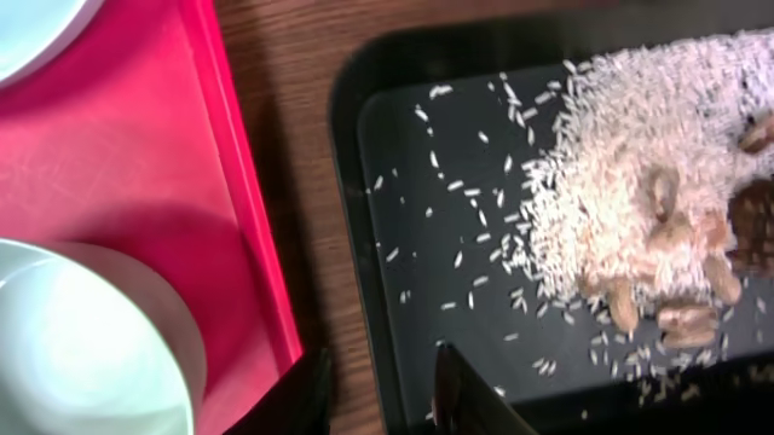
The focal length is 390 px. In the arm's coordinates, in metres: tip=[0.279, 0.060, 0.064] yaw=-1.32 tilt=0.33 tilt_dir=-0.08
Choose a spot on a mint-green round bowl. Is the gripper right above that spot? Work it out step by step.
Mint-green round bowl: pixel (86, 351)
Where the gripper would land: (364, 276)
Error right in the image ≈ -0.115 m
Error up in the image ≈ -0.029 m
Image right, in the arm's axes = (cos(yaw), sin(yaw)) = (cos(-1.32), sin(-1.32)) = (0.248, -0.969)
Image up, in the arm's axes = (-sin(yaw), cos(yaw)) = (0.969, 0.248)
Move = error right × image right + error up × image up = -0.115 × (0.248, -0.969) + (-0.029) × (0.969, 0.248) = (-0.057, 0.104) m
Target = tip + move = (0.279, 0.060) + (-0.057, 0.104) = (0.222, 0.164) m
Distance to move = √((-0.057)² + 0.104²) = 0.119 m
Lined up (within 0.02 m)? 0.119 ≥ 0.02, so no
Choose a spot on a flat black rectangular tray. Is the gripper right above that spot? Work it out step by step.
Flat black rectangular tray: pixel (417, 260)
Where the gripper would land: (364, 276)
Error right in the image ≈ 0.023 m
Error up in the image ≈ 0.006 m
Image right, in the arm's axes = (cos(yaw), sin(yaw)) = (cos(-1.32), sin(-1.32)) = (0.248, -0.969)
Image up, in the arm's axes = (-sin(yaw), cos(yaw)) = (0.969, 0.248)
Move = error right × image right + error up × image up = 0.023 × (0.248, -0.969) + 0.006 × (0.969, 0.248) = (0.012, -0.021) m
Target = tip + move = (0.279, 0.060) + (0.012, -0.021) = (0.291, 0.039) m
Distance to move = √(0.012² + (-0.021)²) = 0.024 m
Lined up (within 0.02 m)? 0.024 ≥ 0.02, so no
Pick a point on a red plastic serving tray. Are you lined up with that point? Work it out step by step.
Red plastic serving tray: pixel (146, 181)
Where the gripper would land: (364, 276)
Error right in the image ≈ -0.087 m
Error up in the image ≈ 0.041 m
Image right, in the arm's axes = (cos(yaw), sin(yaw)) = (cos(-1.32), sin(-1.32)) = (0.248, -0.969)
Image up, in the arm's axes = (-sin(yaw), cos(yaw)) = (0.969, 0.248)
Move = error right × image right + error up × image up = -0.087 × (0.248, -0.969) + 0.041 × (0.969, 0.248) = (0.018, 0.094) m
Target = tip + move = (0.279, 0.060) + (0.018, 0.094) = (0.297, 0.154) m
Distance to move = √(0.018² + 0.094²) = 0.096 m
Lined up (within 0.02 m)? 0.096 ≥ 0.02, so no
